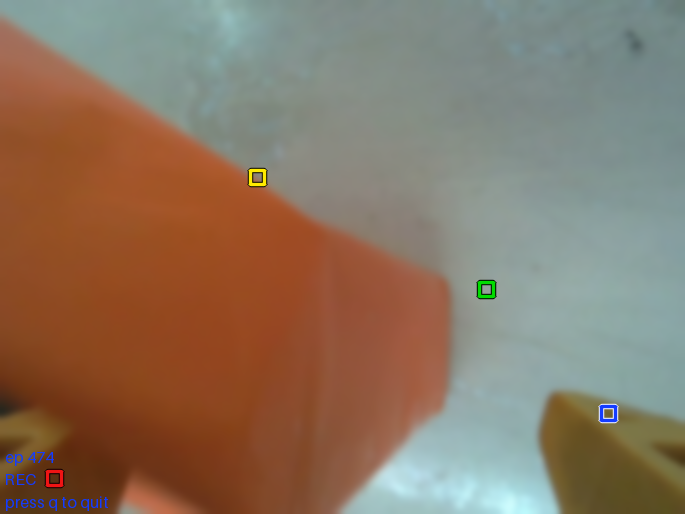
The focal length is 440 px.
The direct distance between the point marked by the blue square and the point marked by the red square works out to 3.8 inches.
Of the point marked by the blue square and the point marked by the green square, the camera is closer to the point marked by the blue square.
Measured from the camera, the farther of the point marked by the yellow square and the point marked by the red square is the point marked by the yellow square.
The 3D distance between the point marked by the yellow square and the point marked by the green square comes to 5.9 inches.
